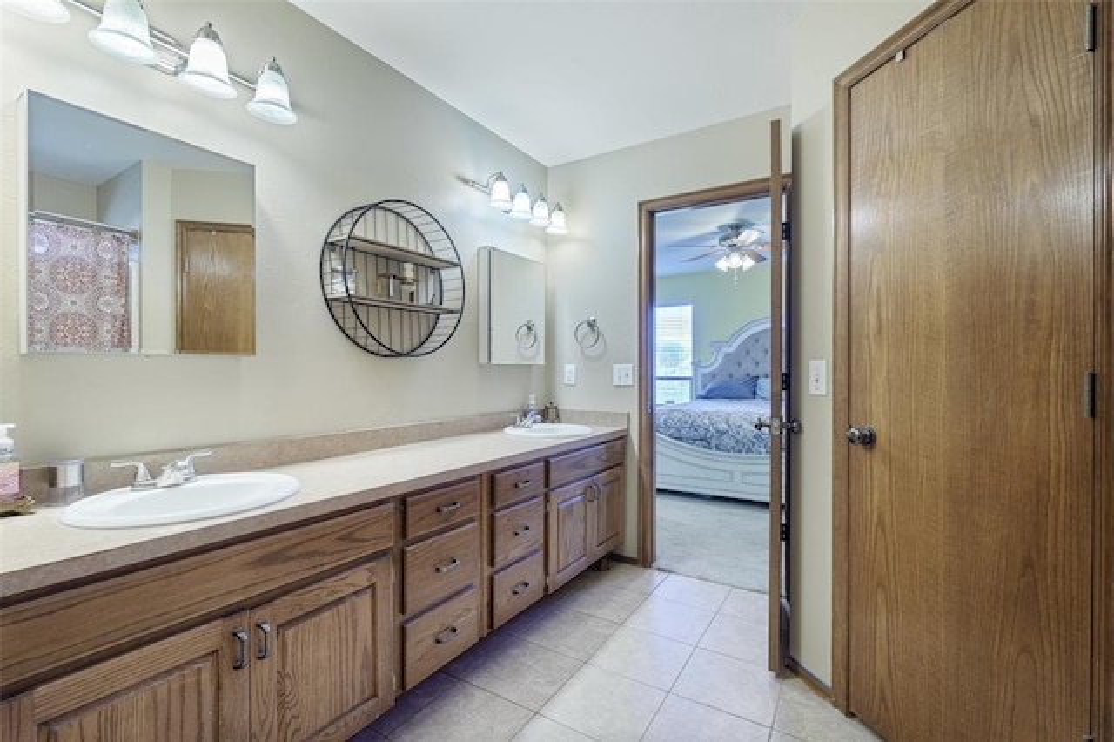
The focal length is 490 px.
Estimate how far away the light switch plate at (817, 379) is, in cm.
175.6
